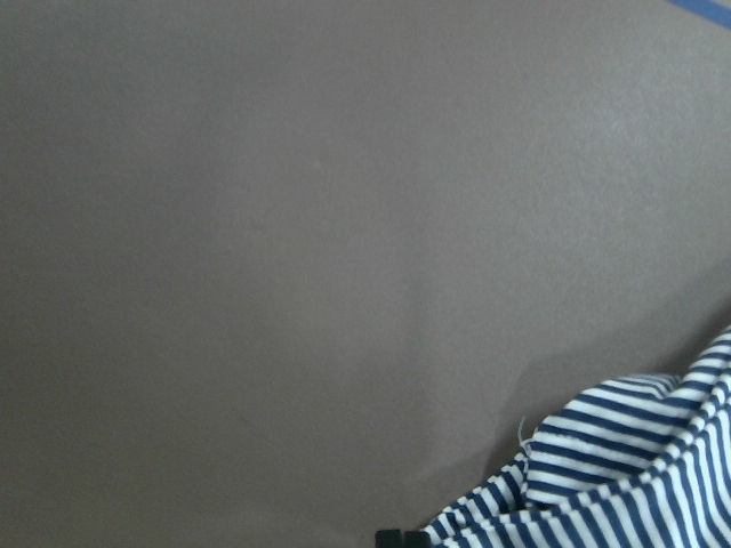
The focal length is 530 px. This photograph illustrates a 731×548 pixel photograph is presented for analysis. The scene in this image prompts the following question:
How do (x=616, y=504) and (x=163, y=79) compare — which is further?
(x=163, y=79)

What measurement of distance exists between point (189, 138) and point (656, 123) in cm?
18.5

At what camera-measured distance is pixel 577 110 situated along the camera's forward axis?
0.213 m

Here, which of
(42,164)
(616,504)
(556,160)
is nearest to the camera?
(616,504)

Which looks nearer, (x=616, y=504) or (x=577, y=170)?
(x=616, y=504)

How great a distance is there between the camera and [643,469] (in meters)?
0.176

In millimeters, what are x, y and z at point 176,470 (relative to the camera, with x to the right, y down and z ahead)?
(-62, 63, 172)

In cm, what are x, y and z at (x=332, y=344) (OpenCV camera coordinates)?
(-1.2, 2.3, 18.6)

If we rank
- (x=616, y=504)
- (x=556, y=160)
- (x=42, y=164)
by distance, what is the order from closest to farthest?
1. (x=616, y=504)
2. (x=42, y=164)
3. (x=556, y=160)

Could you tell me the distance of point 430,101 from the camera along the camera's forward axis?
8.15 inches

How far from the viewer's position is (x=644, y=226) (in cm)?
20.7

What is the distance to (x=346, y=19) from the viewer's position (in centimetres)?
21.0

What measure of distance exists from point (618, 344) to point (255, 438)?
13.5 cm

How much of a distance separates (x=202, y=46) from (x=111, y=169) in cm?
5.8

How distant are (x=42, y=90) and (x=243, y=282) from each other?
10.2cm

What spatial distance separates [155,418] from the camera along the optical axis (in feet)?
0.573

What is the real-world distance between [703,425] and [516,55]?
15.3 cm

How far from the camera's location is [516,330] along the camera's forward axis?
19.4 cm

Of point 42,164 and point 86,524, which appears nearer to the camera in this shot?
point 86,524

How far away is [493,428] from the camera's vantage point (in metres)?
0.187

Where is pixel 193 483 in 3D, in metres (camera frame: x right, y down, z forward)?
(-0.056, 0.067, 0.172)

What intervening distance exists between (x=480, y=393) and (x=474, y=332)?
0.84 inches

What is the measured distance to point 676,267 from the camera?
20.6 centimetres
